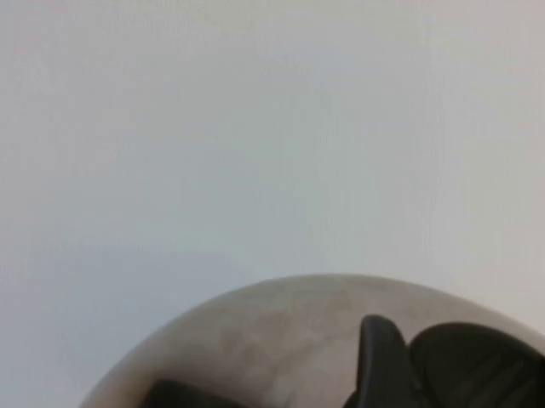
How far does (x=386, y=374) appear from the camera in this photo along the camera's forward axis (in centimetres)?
9.0

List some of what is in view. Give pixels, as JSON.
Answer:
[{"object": "dark knob", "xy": [477, 366]}]

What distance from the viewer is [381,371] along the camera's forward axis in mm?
90
